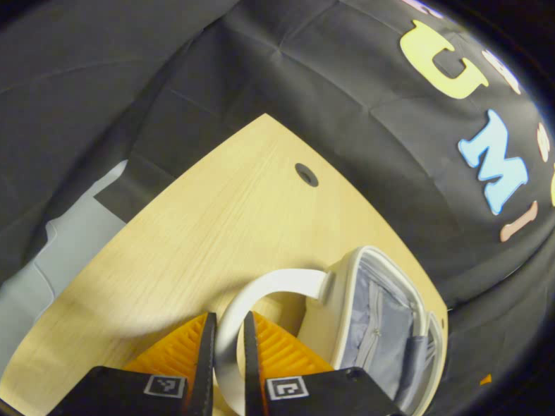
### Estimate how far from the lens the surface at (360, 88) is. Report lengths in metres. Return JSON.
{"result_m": 0.610}

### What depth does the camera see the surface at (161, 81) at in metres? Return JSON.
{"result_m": 0.599}

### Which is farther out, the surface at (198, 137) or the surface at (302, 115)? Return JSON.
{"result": "surface at (198, 137)"}

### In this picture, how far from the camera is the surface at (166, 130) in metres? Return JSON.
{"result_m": 0.811}

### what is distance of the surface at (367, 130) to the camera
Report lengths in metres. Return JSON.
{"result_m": 0.684}

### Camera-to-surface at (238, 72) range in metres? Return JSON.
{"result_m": 0.657}

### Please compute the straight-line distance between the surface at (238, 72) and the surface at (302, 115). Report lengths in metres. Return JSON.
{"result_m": 0.290}

